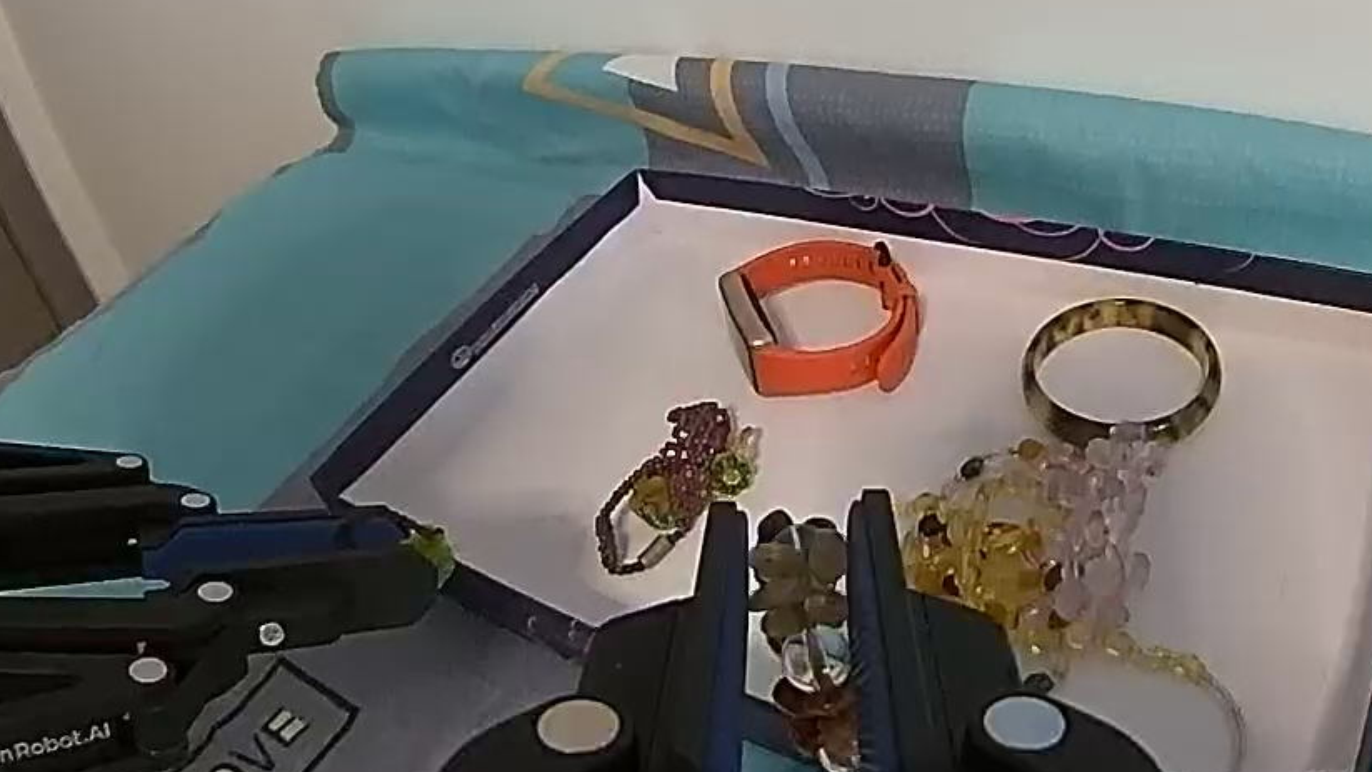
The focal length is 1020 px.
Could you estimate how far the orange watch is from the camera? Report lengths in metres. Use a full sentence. The estimated depth of the orange watch from the camera is 0.31 meters.
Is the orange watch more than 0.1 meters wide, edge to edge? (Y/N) N.
